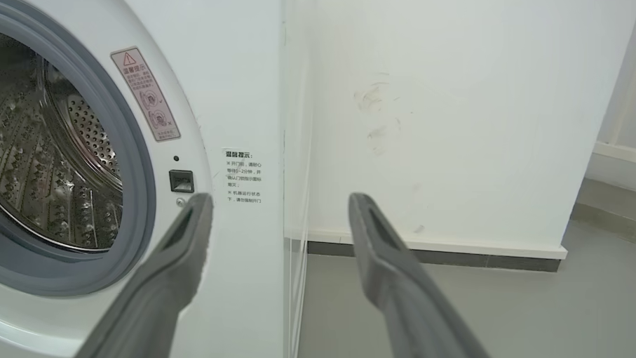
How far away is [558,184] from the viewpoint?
3.000ft

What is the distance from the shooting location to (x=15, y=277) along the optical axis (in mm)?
383

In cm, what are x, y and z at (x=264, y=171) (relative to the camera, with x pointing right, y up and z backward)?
(-4.5, 0.7, -28.7)

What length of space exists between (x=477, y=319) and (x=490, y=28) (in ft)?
2.119

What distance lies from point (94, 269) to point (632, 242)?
146.9cm

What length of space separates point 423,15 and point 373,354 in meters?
0.729

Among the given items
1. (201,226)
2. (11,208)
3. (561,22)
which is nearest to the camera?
(201,226)

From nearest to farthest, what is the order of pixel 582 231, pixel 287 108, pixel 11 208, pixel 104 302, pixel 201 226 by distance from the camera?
pixel 201 226
pixel 287 108
pixel 104 302
pixel 11 208
pixel 582 231

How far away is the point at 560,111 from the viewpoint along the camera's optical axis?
0.850m

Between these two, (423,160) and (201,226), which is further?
(423,160)

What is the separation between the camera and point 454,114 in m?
0.862

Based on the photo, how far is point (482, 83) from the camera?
0.832 meters

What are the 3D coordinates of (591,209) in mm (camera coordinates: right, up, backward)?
(923, -104, -1264)

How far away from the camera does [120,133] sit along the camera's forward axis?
297mm

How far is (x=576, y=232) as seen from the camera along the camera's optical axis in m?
1.191

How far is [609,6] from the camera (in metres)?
0.763

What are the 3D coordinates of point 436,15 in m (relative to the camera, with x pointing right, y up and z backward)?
(0.253, 0.352, -0.782)

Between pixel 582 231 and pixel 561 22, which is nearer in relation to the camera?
pixel 561 22

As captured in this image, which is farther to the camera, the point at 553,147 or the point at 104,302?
the point at 553,147

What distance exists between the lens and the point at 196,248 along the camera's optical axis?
87 millimetres

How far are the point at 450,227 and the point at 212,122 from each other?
2.764 ft

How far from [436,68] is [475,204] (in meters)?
0.365

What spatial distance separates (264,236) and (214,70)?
149 millimetres
